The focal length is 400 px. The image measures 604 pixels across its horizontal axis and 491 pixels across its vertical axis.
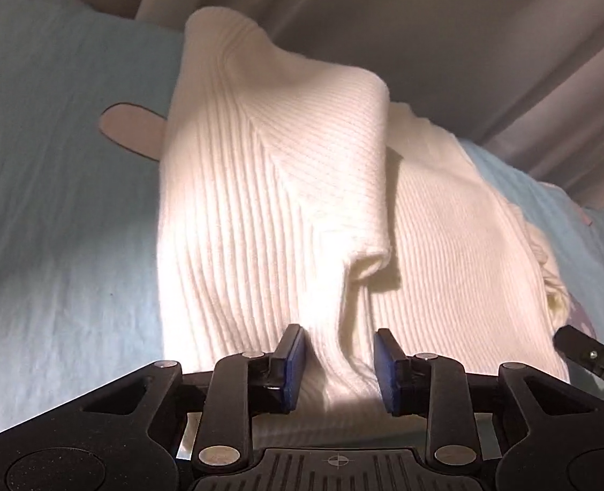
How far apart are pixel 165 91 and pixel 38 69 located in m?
0.092

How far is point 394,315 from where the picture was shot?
0.183 meters

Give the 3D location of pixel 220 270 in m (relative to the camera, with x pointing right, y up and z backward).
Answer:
(-0.029, -0.009, -0.142)

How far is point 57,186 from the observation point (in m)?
0.171

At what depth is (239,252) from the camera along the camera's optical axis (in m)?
0.148

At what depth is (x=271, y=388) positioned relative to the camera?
0.094m

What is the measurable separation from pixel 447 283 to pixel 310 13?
1.038ft

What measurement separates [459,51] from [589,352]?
14.68 inches

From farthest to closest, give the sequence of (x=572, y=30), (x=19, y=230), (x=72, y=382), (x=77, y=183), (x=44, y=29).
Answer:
(x=572, y=30) > (x=44, y=29) > (x=77, y=183) > (x=19, y=230) > (x=72, y=382)

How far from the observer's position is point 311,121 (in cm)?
19.9

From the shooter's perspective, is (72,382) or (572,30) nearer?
(72,382)

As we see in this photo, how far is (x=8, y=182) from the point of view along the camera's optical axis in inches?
6.18

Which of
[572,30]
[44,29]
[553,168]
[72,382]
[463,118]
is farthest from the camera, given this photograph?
[553,168]

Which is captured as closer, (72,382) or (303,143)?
(72,382)

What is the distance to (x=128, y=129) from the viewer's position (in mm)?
212

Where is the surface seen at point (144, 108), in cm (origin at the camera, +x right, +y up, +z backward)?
(-10.0, 8.4, -22.7)

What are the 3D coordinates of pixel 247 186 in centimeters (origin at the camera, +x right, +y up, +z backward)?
(-2.3, 2.4, -16.3)

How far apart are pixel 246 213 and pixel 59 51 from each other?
0.202 metres

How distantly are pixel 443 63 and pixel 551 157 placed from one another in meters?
0.279

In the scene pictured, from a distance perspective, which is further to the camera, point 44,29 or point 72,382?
point 44,29

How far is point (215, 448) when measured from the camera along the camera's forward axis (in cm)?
6.4

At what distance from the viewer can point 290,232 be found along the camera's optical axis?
0.161 m
